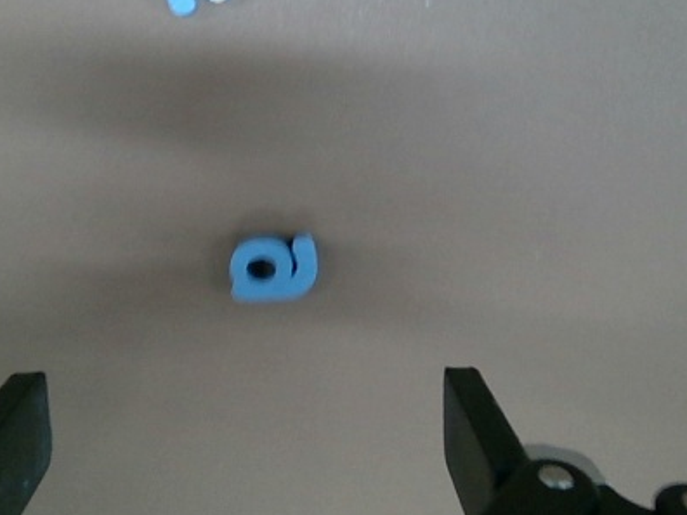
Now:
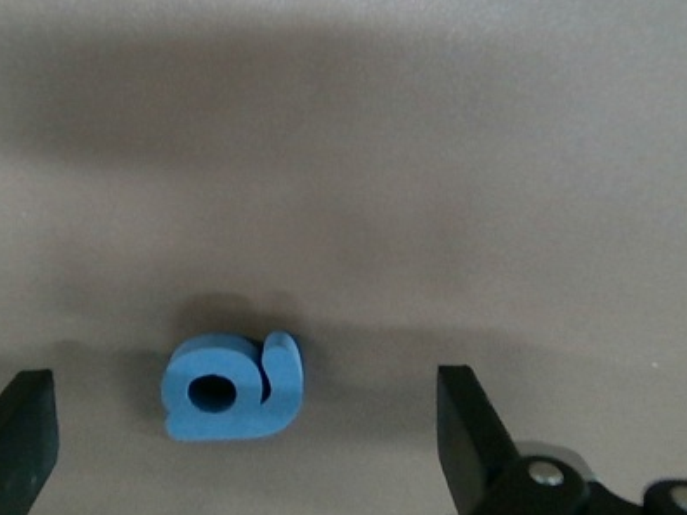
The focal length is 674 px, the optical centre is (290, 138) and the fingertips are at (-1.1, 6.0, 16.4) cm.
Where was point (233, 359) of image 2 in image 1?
[273, 249]
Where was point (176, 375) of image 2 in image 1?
[238, 259]
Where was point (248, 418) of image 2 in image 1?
[283, 286]
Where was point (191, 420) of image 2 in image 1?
[247, 287]
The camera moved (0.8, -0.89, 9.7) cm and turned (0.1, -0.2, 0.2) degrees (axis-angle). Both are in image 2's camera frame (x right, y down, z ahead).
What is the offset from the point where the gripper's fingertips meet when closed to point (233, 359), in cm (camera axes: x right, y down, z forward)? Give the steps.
In image 1: (273, 249)
Lens distortion: small
Corrected for the turn = (273, 249) rotated by (-0.1, 0.2, -0.2) degrees = (276, 250)
Disparity in y = 250 − 359 = -109 px
Pixels from centre = 250 − 138 = 112 px
Depth = (focal length × move down − pixels from centre × move ahead) / disparity = (674 × (-0.89) − 112 × 9.7) / (-109) = (-599.86 − 1086.4) / (-109) = -1686.26 / (-109) = 15.5 cm
Right of the camera = (x − centre x) × depth / focal length = (233 − 290) × 15.5 / 674 = -1.3 cm
Down from the camera = (y − centre y) × depth / focal length = (359 − 138) × 15.5 / 674 = 5.1 cm
From the fingertips = (right, down, depth) − fingertips = (-1.3, 5.1, 15.5) − (-1.1, 6.0, 16.4) = (-0.2, -0.9, -0.9) cm
Between the fingers? yes
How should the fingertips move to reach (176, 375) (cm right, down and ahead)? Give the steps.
In image 1: (238, 259)
Lens distortion: small
Corrected for the turn = (238, 259) rotated by (-0.1, 0.2, -0.2) degrees = (241, 260)
Disparity in y = 260 − 375 = -115 px
Pixels from centre = 260 − 138 = 122 px
Depth = (focal length × move down − pixels from centre × move ahead) / disparity = (674 × (-0.89) − 122 × 9.7) / (-115) = (-599.86 − 1183.4) / (-115) = -1783.26 / (-115) = 15.5 cm
Right of the camera = (x − centre x) × depth / focal length = (176 − 290) × 15.5 / 674 = -2.6 cm
Down from the camera = (y − centre y) × depth / focal length = (375 − 138) × 15.5 / 674 = 5.5 cm
From the fingertips = (right, down, depth) − fingertips = (-2.6, 5.5, 15.5) − (-1.1, 6.0, 16.4) = (-1.5, -0.5, -0.9) cm
Between the fingers? yes
